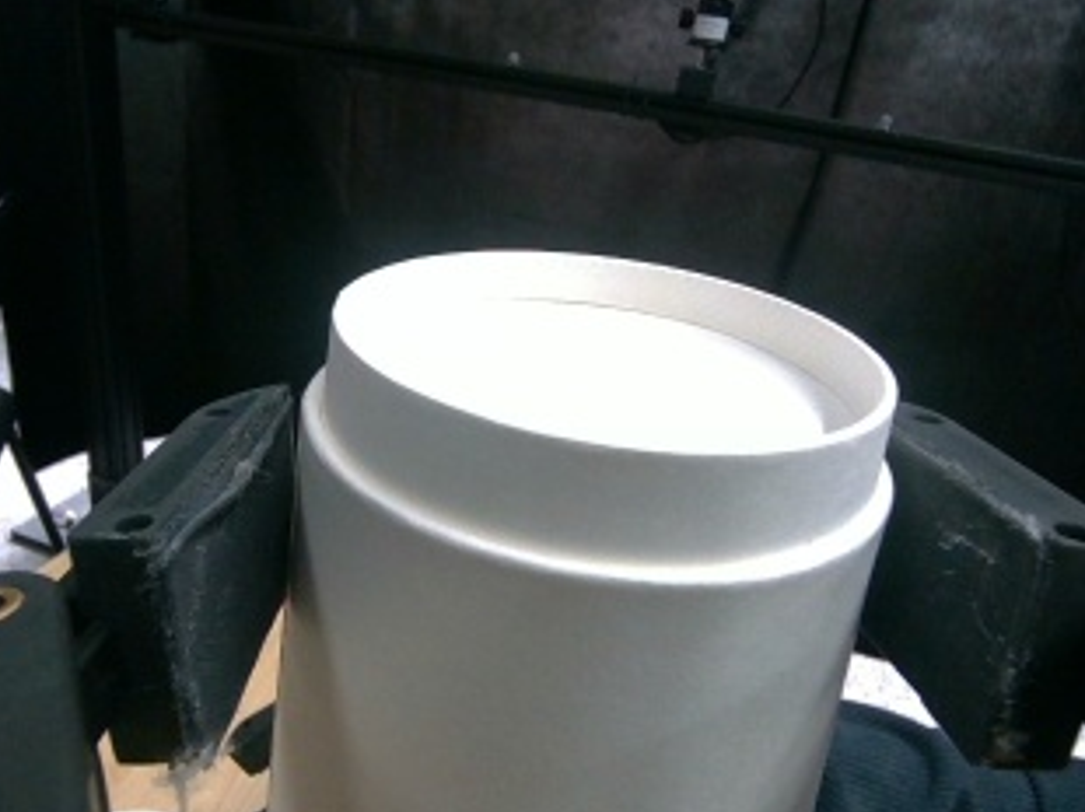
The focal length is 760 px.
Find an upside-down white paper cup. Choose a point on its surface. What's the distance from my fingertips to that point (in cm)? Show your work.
Where the fingertips would meet: pixel (555, 465), depth ~ 11.4 cm
Upside-down white paper cup: pixel (586, 572), depth ~ 6.4 cm
Ahead = object depth - fingertip depth = 6.4 - 11.4 = -5.0 cm
Right of the fingertips ~ -0.2 cm
Down from the fingertips ~ 0.6 cm
Straight-line distance = sqrt(ahead**2 + right**2 + down**2) = sqrt((-5.0)**2 + (-0.2)**2 + 0.6**2) = 5.0 cm
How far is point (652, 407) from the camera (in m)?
0.08
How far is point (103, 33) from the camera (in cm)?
124.7
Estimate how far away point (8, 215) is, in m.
1.01
